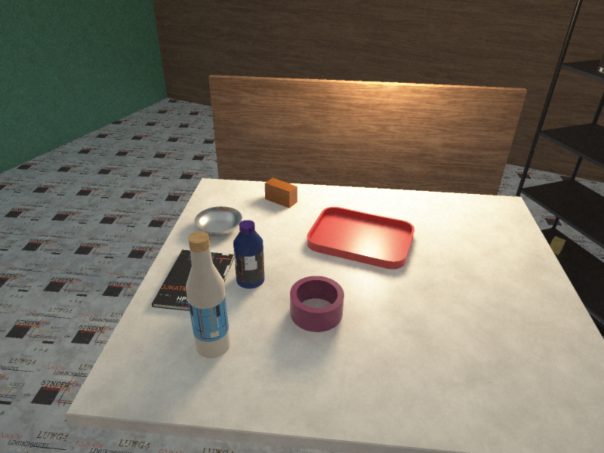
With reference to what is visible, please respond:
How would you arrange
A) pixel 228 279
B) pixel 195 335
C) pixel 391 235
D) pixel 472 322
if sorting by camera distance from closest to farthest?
pixel 195 335, pixel 472 322, pixel 228 279, pixel 391 235

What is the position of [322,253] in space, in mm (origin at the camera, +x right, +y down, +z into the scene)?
(45, 60, 1033)

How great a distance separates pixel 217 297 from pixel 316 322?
19.7 cm

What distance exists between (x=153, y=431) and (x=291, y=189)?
0.647m

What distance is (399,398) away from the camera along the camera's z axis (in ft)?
2.387

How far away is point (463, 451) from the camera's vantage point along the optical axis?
65.7 cm

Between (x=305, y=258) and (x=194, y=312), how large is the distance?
1.116 feet

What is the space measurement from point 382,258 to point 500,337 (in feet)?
0.901

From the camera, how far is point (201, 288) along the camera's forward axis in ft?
2.317

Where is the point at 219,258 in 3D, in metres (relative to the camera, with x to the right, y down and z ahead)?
(-0.178, 0.069, 0.997)

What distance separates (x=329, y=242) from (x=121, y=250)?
164.0cm

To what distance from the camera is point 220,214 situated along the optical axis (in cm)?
113.8

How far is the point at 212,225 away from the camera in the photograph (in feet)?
3.647

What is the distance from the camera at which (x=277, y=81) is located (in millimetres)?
1342

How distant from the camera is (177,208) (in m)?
2.711

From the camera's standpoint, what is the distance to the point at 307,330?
0.841 metres

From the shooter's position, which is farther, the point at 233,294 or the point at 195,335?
the point at 233,294

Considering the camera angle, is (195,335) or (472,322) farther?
(472,322)

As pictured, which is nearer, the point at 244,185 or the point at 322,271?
the point at 322,271

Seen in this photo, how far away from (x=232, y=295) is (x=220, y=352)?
0.151 metres

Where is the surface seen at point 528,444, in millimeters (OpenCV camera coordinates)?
(326, 313, 667)

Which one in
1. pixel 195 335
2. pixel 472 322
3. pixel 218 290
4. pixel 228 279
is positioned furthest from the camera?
pixel 228 279

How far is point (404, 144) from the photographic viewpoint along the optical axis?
141.1 centimetres
